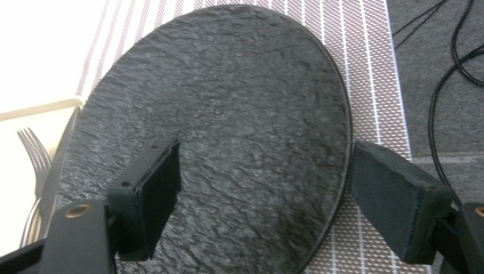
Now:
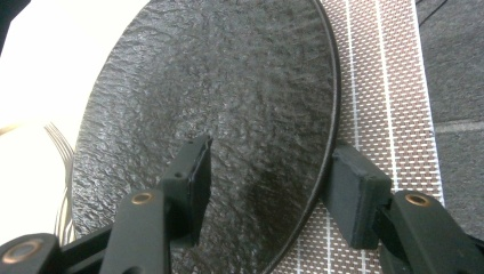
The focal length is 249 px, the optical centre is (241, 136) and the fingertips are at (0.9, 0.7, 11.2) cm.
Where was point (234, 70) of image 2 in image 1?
[248, 101]
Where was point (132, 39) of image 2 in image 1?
[139, 57]
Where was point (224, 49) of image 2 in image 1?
[238, 82]
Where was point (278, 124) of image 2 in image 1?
[294, 154]
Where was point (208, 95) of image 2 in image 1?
[220, 120]
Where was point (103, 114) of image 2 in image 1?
[98, 126]
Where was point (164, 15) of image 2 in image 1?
[176, 41]
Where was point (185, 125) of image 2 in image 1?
[195, 145]
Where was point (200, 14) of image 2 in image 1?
[214, 46]
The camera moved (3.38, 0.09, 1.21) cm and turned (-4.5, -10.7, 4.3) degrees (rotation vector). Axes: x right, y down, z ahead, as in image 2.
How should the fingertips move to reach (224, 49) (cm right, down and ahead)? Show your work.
Same point in image 1: (238, 82)
Lens distortion: small
Without the rotation = (238, 82) rotated by (4.5, 10.7, -4.3) degrees = (280, 59)
Shift in x = 280 − 224 = 56 px
Pixels from centre = 280 − 241 = 39 px
Depth = (focal length × move right − pixels from centre × move ahead) / shift = (249 × 3.38 − 39 × 1.21) / 56 = (841.62 − 47.19) / 56 = 794.43 / 56 = 14.2 cm
Right of the camera = (x − centre x) × depth / focal length = (224 − 241) × 14.2 / 249 = -1.0 cm
Down from the camera = (y − centre y) × depth / focal length = (49 − 136) × 14.2 / 249 = -5.0 cm
From the fingertips = (right, down, depth) − fingertips = (-1.0, -5.0, 14.2) − (0.9, 0.7, 11.2) = (-1.9, -5.7, 3.0) cm
Is that point where the fingertips would close? no
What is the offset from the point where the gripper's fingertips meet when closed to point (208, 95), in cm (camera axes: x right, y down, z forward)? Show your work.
Same point in image 1: (220, 120)
Lens distortion: small
Without the rotation = (220, 120) rotated by (4.5, 10.7, -4.3) degrees = (265, 100)
Shift in x = 265 − 208 = 57 px
Pixels from centre = 265 − 241 = 24 px
Depth = (focal length × move right − pixels from centre × move ahead) / shift = (249 × 3.38 − 24 × 1.21) / 57 = (841.62 − 29.04) / 57 = 812.58 / 57 = 14.3 cm
Right of the camera = (x − centre x) × depth / focal length = (208 − 241) × 14.3 / 249 = -1.9 cm
Down from the camera = (y − centre y) × depth / focal length = (95 − 136) × 14.3 / 249 = -2.4 cm
From the fingertips = (right, down, depth) − fingertips = (-1.9, -2.4, 14.3) − (0.9, 0.7, 11.2) = (-2.8, -3.1, 3.1) cm
Is that point where the fingertips would close? no
